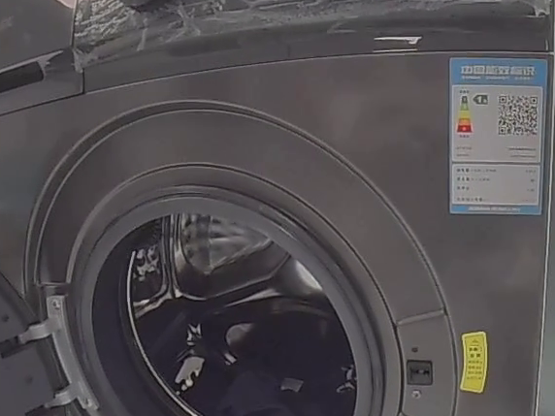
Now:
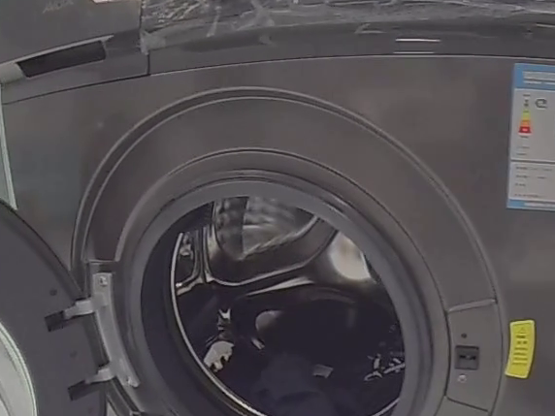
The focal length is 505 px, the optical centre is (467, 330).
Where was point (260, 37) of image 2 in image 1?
[189, 47]
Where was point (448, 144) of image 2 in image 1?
[385, 148]
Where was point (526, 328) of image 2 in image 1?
[478, 340]
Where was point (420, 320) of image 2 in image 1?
[368, 334]
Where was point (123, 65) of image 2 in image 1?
[62, 84]
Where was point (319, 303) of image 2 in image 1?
[290, 314]
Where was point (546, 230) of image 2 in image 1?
[494, 234]
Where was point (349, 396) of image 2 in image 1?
[318, 410]
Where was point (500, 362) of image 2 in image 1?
[454, 376]
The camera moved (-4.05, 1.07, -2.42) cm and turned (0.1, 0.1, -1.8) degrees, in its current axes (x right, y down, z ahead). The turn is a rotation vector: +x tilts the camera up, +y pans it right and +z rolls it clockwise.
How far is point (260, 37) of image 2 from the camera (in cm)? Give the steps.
Same point in image 1: (189, 47)
Lens distortion: too large to triangulate
Depth by eye ~ 33.8 cm
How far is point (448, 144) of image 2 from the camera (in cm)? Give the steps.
Same point in image 1: (385, 148)
Lens distortion: too large to triangulate
Depth by eye ~ 36.7 cm
